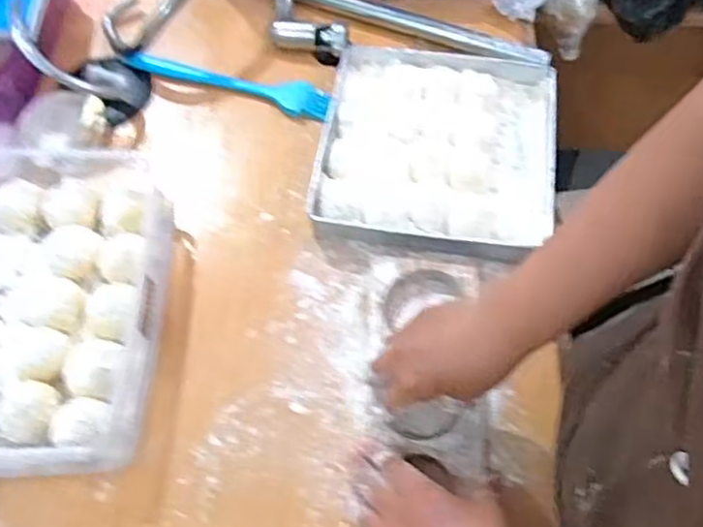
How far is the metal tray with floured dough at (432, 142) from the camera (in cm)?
67.5
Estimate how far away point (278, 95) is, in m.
0.724
